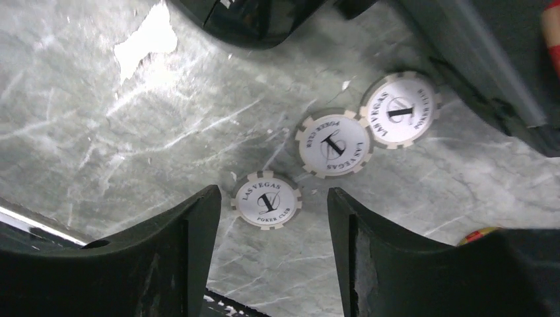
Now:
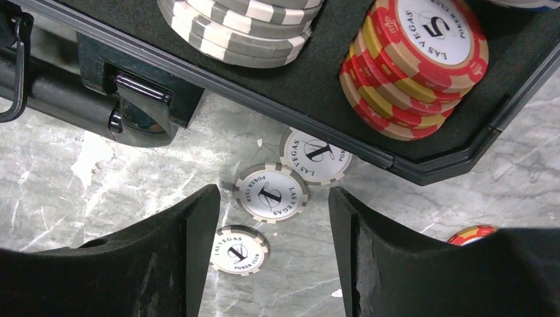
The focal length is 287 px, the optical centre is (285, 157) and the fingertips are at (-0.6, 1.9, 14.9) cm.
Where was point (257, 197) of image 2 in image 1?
[318, 144]
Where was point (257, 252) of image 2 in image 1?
[289, 206]
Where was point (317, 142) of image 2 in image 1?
[405, 101]
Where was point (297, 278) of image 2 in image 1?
[314, 244]
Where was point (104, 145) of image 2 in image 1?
[170, 33]
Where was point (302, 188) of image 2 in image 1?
[369, 146]
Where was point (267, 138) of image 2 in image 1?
[355, 82]
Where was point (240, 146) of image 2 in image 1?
[323, 82]
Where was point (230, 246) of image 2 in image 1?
[263, 193]
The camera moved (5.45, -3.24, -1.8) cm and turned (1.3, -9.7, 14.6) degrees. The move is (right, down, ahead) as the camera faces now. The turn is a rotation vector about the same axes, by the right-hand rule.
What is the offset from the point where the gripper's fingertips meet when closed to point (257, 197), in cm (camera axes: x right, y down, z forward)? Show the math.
Same point in image 1: (318, 144)
Lens distortion: small
Corrected for the turn = (318, 144) rotated by (-1.3, 9.7, -14.6) degrees = (364, 136)
Parallax in x = 364 - 257 = 107 px
Pixels from centre = 364 - 285 = 79 px
Depth = (focal length * move right - pixels from centre * move ahead) / parallax = (287 * 5.45 - 79 * (-1.8)) / 107 = (1564.15 - (-142.2)) / 107 = 1706.35 / 107 = 15.9 cm
Right of the camera = (x - centre x) * depth / focal length = (257 - 285) * 15.9 / 287 = -1.6 cm
Down from the camera = (y - centre y) * depth / focal length = (197 - 157) * 15.9 / 287 = 2.2 cm
Offset = (right, down, depth) - fingertips = (-1.6, 2.2, 15.9) - (-0.6, 1.9, 14.9) = (-1.0, 0.3, 1.0) cm
Is that point where the fingertips would close? yes
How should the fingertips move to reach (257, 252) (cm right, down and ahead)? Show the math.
Same point in image 1: (289, 206)
Lens distortion: small
Corrected for the turn = (289, 206) rotated by (-1.3, 9.7, -14.6) degrees = (351, 205)
Parallax in x = 351 - 257 = 94 px
Pixels from centre = 351 - 285 = 66 px
Depth = (focal length * move right - pixels from centre * move ahead) / parallax = (287 * 5.45 - 66 * (-1.8)) / 94 = (1564.15 - (-118.8)) / 94 = 1682.95 / 94 = 17.9 cm
Right of the camera = (x - centre x) * depth / focal length = (257 - 285) * 17.9 / 287 = -1.7 cm
Down from the camera = (y - centre y) * depth / focal length = (252 - 157) * 17.9 / 287 = 5.9 cm
Offset = (right, down, depth) - fingertips = (-1.7, 5.9, 17.9) - (-0.6, 1.9, 14.9) = (-1.1, 4.0, 3.0) cm
Is that point where the fingertips would close? no
